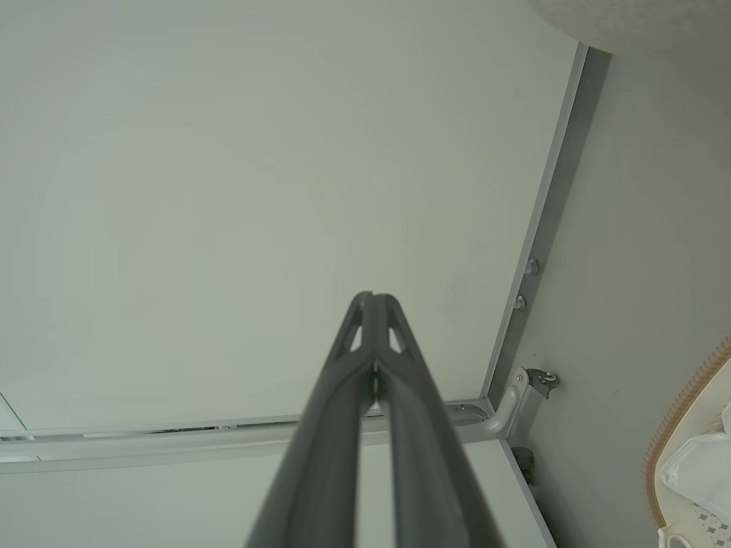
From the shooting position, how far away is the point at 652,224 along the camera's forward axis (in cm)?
57.5

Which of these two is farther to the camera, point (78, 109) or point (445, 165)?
point (445, 165)

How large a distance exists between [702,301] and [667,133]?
24.9 centimetres

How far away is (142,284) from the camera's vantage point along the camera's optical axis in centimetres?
70.2

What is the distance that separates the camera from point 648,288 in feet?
1.921

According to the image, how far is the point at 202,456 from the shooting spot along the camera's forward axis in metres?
0.869

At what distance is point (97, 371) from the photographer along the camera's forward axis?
792mm

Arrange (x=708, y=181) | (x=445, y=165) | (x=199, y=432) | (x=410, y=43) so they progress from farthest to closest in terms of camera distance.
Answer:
(x=199, y=432) > (x=445, y=165) > (x=410, y=43) > (x=708, y=181)

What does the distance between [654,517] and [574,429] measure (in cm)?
38.9

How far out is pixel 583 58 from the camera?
24.47 inches

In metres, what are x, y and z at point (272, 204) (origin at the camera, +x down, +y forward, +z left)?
(-0.125, 0.667, 0.166)

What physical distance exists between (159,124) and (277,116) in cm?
18.0

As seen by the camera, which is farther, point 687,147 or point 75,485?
point 75,485

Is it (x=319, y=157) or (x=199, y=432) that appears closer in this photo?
(x=319, y=157)

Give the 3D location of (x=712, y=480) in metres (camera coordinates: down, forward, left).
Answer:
(0.218, 0.380, -0.364)

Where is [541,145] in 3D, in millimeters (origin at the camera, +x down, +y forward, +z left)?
(-239, 693, -327)

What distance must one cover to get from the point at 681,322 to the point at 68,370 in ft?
3.670

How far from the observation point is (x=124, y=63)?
514mm

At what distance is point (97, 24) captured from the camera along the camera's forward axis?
484 millimetres

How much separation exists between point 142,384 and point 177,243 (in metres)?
0.379

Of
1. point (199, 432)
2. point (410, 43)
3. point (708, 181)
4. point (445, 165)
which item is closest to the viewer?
point (708, 181)

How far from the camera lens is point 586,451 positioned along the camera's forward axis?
0.730 metres

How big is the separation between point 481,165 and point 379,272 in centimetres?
28.6
